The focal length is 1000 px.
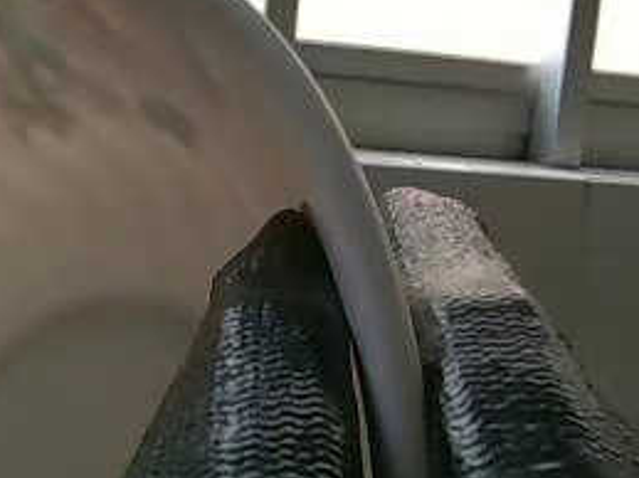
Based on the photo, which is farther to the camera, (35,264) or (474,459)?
(35,264)

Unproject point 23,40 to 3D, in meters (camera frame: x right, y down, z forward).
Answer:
(-0.038, -0.026, 0.126)

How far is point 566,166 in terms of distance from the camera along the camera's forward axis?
1.960ft

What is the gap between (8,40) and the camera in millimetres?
126

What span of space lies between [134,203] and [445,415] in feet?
0.285

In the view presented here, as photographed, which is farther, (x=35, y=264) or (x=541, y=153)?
(x=541, y=153)

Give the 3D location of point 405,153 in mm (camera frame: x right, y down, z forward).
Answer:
(51, -52, 604)

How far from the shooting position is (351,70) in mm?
586

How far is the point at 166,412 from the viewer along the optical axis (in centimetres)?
6.6

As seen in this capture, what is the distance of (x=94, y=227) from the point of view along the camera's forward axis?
0.489 ft

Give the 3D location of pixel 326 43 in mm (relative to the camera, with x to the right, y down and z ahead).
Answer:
(4, -114, 577)

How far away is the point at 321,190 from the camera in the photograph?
0.251ft

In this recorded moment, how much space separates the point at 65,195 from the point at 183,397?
0.289ft

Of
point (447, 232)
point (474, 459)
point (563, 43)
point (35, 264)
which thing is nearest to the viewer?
point (474, 459)

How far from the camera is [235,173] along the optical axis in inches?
5.12

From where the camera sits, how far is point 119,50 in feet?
0.406

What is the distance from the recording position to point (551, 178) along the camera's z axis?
537mm

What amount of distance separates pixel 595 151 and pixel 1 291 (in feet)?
1.747

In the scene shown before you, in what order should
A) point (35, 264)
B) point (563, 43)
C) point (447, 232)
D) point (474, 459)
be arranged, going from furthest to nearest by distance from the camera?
point (563, 43)
point (35, 264)
point (447, 232)
point (474, 459)

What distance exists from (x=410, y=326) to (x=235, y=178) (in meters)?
0.062

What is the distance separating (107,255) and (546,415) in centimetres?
9.9

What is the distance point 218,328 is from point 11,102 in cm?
8.0

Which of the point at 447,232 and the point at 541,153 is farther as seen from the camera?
the point at 541,153
